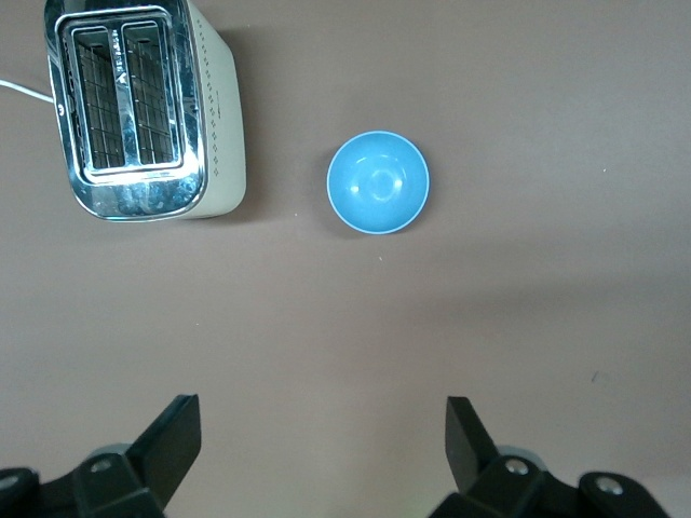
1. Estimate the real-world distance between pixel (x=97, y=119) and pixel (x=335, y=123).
0.297m
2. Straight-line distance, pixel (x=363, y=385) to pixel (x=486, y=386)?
0.187m
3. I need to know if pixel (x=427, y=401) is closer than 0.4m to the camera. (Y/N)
N
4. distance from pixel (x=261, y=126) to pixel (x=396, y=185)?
0.212m
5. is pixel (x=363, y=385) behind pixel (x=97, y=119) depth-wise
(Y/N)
Y
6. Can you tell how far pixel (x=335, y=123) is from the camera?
0.599m
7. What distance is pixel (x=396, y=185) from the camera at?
0.580m
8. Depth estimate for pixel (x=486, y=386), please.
0.634m
